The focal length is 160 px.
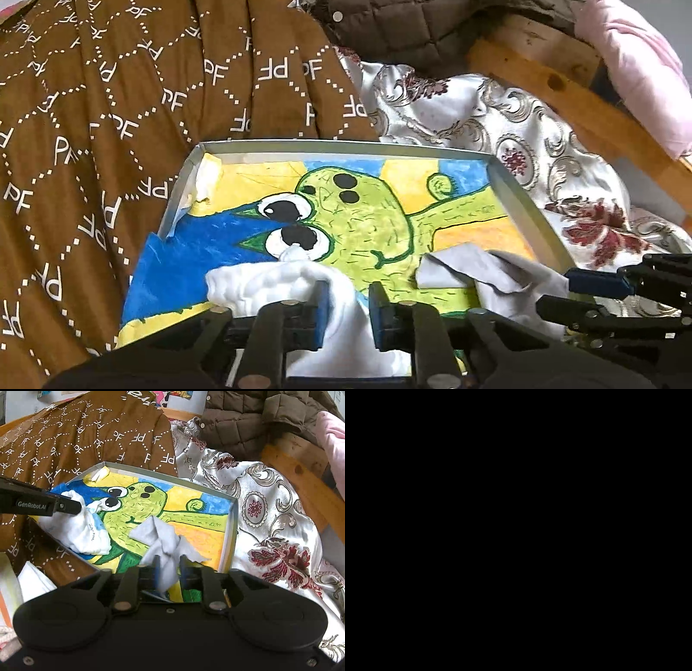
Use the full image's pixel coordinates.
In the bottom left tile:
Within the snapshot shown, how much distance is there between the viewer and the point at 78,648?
0.108 feet

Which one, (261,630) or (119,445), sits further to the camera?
(119,445)

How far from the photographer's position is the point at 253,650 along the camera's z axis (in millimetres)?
33

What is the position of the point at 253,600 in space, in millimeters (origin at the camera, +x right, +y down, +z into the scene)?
(33, 29, 57)

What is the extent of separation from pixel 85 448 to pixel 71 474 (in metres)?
0.081

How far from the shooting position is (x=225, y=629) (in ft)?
0.146

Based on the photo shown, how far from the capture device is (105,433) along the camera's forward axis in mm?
334

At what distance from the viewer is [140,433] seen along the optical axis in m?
0.347

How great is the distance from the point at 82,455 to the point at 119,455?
3.94 inches

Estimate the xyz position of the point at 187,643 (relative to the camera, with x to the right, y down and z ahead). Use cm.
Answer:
(0.4, 3.4, 4.0)

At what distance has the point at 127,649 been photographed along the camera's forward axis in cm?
3.6

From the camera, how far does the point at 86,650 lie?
0.033m

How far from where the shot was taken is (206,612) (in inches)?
2.20

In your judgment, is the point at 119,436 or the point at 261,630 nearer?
the point at 261,630

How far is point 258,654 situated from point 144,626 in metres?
0.039

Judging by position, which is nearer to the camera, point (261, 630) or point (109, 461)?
point (261, 630)

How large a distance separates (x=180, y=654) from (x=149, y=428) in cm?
45.2
